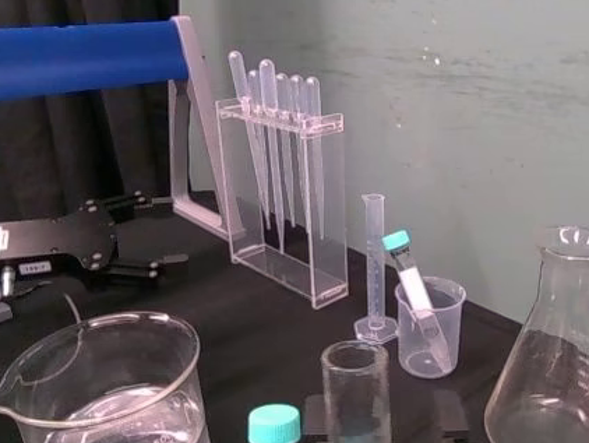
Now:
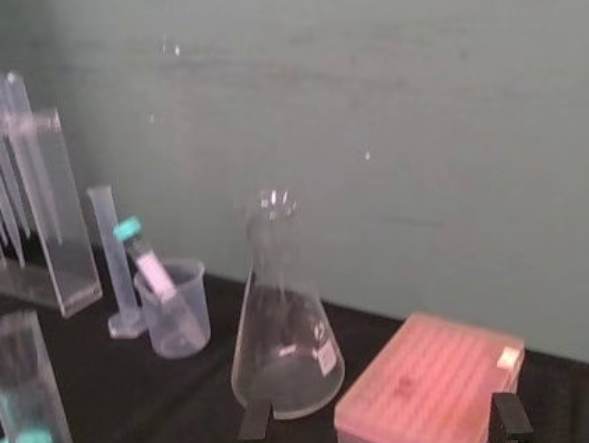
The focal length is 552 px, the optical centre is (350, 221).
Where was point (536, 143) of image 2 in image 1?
out of view
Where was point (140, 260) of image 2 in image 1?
[401, 273]
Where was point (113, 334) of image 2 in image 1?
[359, 336]
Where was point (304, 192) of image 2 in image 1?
[550, 220]
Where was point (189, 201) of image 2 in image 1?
[421, 211]
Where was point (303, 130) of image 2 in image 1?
[561, 155]
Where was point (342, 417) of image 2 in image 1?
out of view
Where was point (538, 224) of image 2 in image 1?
out of view
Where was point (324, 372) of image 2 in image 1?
out of view
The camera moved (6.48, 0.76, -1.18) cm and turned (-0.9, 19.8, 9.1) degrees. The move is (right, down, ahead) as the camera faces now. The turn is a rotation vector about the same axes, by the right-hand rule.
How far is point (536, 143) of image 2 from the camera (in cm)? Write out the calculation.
Same point in image 1: out of view, so can't triangulate
Estimated depth ≈ 61.4 cm
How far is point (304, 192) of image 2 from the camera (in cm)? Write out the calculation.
Same point in image 1: (550, 220)
Lens distortion: small
Corrected for the turn = (550, 220) rotated by (0.9, -19.8, -9.1) degrees = (349, 197)
Parallax in x = 349 - 304 = 45 px
Pixels from centre = 349 - 350 = -1 px
Depth = (focal length * move right - pixels from centre * move ahead) / parallax = (552 * 6.48 - (-1) * (-1.18)) / 45 = (3576.96 - 1.18) / 45 = 3575.78 / 45 = 79.5 cm
